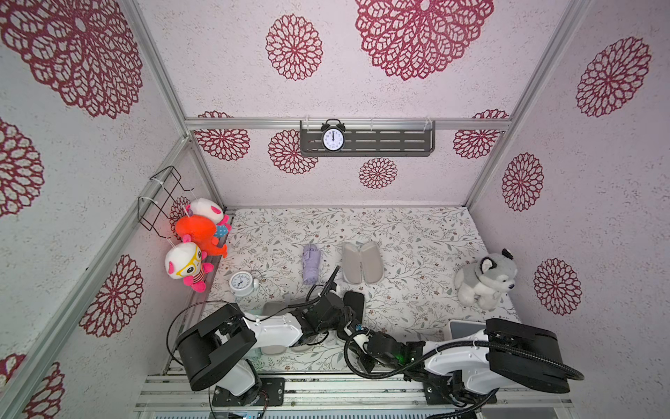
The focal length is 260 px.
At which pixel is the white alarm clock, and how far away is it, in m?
(242, 283), 0.946 m
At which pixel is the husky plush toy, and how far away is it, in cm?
(480, 284), 85.8 cm
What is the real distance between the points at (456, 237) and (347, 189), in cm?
52.9
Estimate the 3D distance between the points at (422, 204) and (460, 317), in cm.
58.0
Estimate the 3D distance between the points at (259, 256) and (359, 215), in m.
0.486
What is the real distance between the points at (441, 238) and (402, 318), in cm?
42.1
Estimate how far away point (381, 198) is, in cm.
126.1
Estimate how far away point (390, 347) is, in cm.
62.5
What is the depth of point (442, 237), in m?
1.129
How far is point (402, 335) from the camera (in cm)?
87.1
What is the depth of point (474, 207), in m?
1.249
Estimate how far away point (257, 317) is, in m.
0.531
